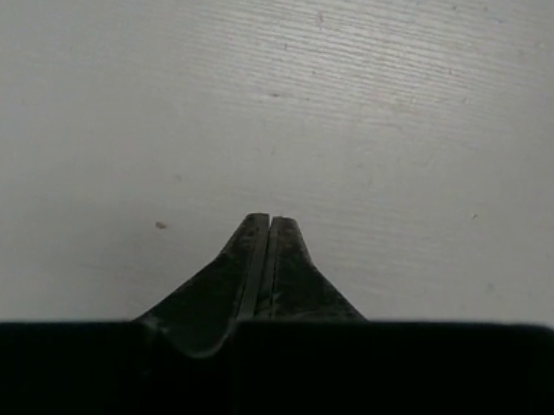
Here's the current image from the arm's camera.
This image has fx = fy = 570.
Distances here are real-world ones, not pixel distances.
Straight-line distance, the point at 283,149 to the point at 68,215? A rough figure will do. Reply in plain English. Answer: About 132 mm.
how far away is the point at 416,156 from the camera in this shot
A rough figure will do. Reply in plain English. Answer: Its depth is about 333 mm.
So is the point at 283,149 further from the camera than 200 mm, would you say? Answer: yes
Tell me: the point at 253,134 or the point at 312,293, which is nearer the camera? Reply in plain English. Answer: The point at 312,293.
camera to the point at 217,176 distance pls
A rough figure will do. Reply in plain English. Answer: It's roughly 334 mm from the lens.
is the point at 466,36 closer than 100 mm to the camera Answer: no
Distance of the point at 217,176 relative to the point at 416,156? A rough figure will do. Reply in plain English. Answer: 118 mm
